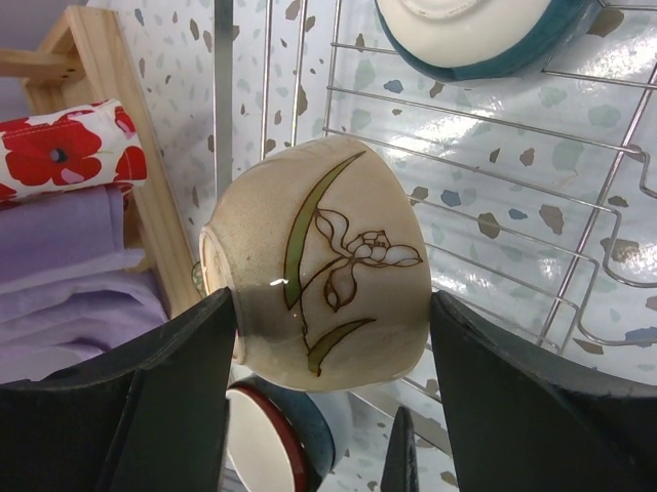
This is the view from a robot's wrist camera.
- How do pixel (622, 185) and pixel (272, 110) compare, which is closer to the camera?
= pixel (622, 185)
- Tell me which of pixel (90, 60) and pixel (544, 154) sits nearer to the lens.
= pixel (544, 154)
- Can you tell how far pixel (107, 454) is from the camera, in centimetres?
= 6.7
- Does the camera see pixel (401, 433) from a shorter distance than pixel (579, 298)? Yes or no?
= yes
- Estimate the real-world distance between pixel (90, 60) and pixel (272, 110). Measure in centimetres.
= 24.7
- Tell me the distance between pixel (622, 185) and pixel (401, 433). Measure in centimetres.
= 18.5
